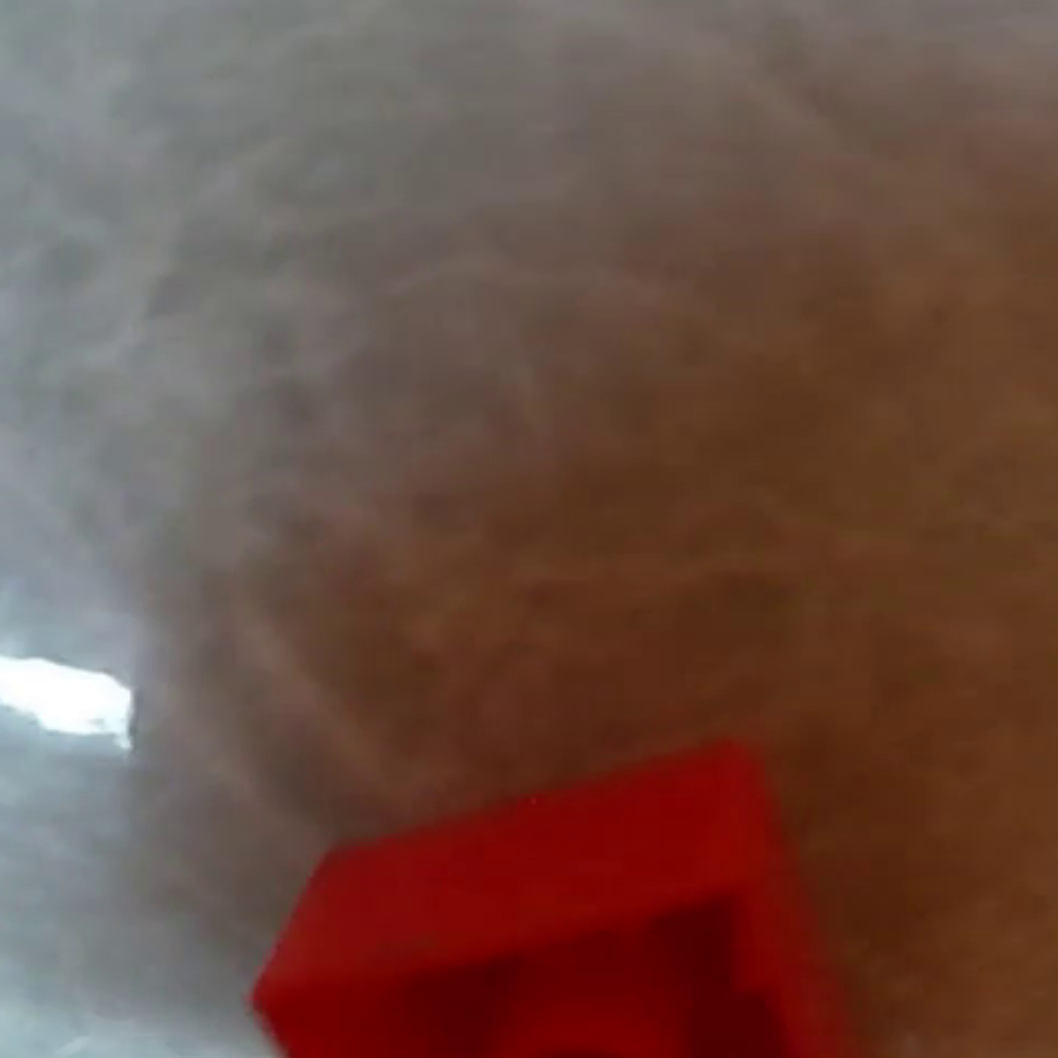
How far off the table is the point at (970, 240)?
0.0 in.
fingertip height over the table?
0.7 in.
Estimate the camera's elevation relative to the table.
3.7 in.
